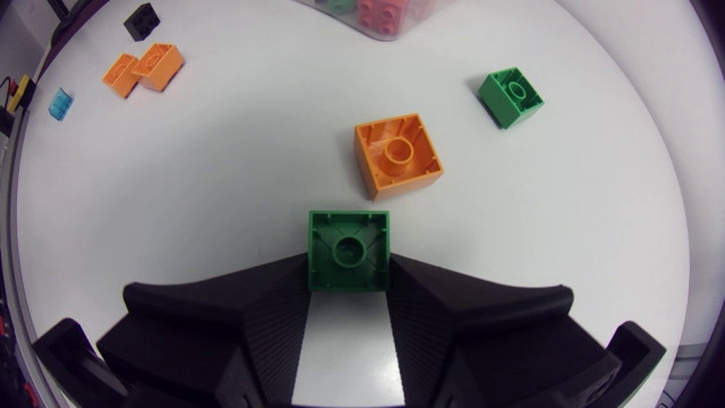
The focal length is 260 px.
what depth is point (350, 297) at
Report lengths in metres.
0.111 metres
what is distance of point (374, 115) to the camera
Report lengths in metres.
0.140 metres
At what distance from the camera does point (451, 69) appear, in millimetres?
154 millimetres
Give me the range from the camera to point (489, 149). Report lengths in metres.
0.137 metres
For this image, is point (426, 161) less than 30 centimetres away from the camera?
Yes
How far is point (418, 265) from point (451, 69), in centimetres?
13.8 centimetres
